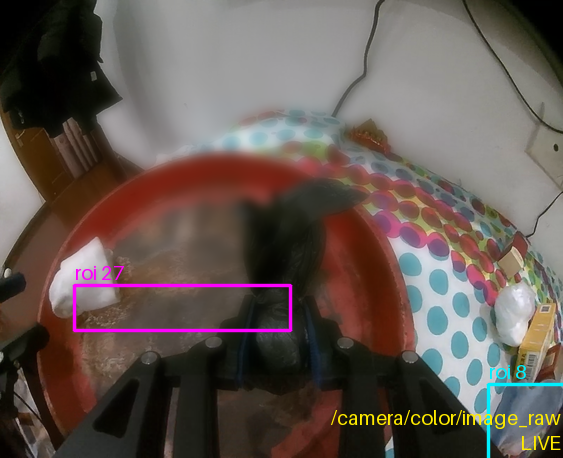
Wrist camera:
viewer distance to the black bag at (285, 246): 10.5 cm.
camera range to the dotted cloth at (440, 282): 15.2 cm.
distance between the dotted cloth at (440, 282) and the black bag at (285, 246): 15.4 cm.
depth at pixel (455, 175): 22.4 cm.
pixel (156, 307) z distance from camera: 15.4 cm.
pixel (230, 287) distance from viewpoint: 16.4 cm.
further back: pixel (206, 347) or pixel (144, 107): Pixel (144, 107).
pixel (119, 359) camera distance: 12.5 cm.
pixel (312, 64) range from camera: 24.2 cm.
